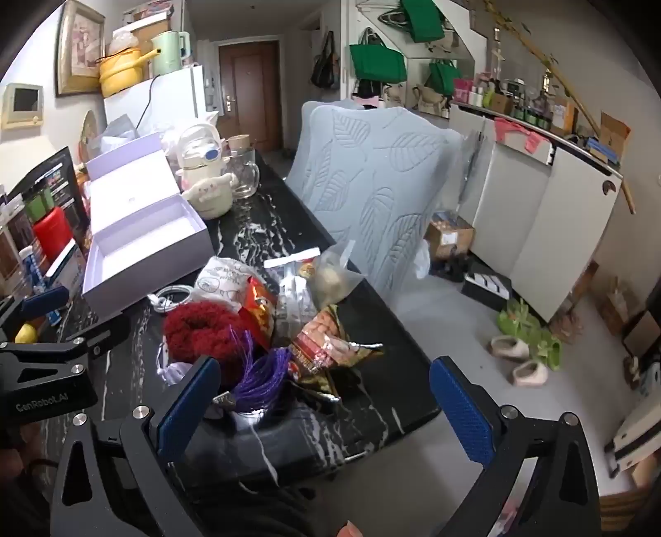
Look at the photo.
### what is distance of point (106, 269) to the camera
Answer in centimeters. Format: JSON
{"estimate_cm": 35.9}

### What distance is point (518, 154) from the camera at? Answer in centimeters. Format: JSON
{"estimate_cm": 92.3}

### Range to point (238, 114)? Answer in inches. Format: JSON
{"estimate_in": 122.0}

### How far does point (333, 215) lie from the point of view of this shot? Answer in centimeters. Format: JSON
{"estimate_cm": 58.0}

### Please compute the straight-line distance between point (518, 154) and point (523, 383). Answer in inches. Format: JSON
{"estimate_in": 45.4}

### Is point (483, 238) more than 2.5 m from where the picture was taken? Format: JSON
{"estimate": false}

